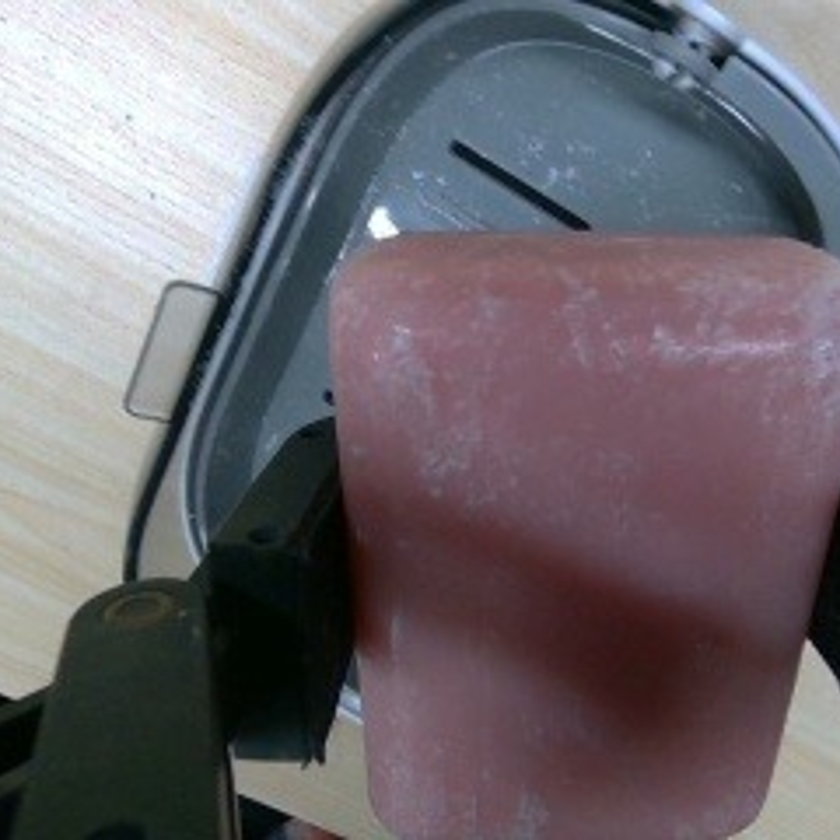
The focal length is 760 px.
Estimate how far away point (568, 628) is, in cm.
7.9
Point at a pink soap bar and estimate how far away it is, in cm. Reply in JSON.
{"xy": [603, 383], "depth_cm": 6.9}
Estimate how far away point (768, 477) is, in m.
0.073
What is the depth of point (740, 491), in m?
0.073
